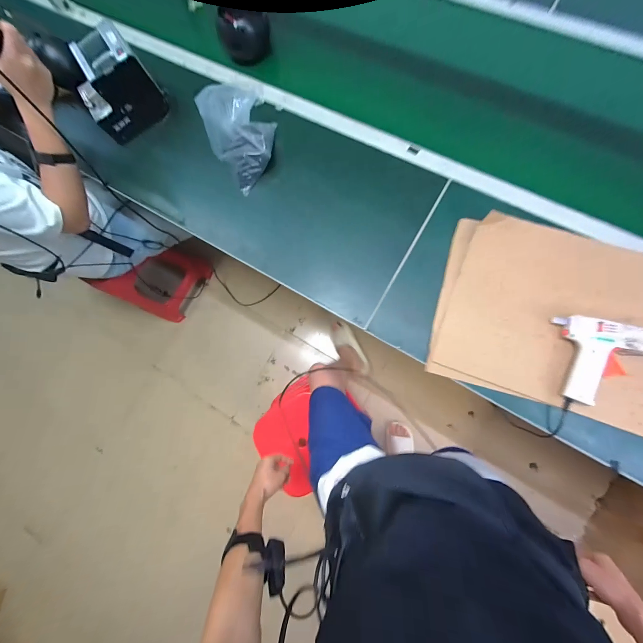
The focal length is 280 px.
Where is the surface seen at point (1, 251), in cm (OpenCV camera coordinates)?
(-85.9, -18.8, 75.8)

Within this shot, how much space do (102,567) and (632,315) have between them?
7.986ft

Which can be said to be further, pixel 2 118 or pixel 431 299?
pixel 2 118

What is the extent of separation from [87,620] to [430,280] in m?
2.25

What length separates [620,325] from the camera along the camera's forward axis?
0.51 m

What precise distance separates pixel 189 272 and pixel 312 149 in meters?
0.92

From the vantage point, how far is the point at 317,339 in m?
1.36

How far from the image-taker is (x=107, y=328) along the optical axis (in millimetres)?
1459

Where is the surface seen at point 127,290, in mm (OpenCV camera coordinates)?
(-825, -134, 1201)

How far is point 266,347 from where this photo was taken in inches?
55.19

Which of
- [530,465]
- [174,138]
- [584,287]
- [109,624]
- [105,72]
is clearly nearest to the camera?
[584,287]

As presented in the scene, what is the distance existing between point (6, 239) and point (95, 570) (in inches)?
69.54

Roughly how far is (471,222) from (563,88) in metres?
0.62

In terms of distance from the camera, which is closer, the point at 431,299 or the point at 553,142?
the point at 431,299

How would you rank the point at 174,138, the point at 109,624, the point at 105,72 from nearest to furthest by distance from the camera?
the point at 105,72, the point at 174,138, the point at 109,624

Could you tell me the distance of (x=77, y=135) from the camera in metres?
0.72

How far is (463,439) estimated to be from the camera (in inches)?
49.23

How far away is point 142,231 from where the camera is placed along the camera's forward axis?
3.185 ft

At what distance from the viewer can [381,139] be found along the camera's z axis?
69.1 centimetres

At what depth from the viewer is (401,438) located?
120.8cm

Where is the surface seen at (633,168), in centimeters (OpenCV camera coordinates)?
(71.8, -35.3, 65.1)

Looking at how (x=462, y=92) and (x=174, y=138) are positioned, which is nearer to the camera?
(x=462, y=92)

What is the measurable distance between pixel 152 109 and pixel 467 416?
5.017 feet
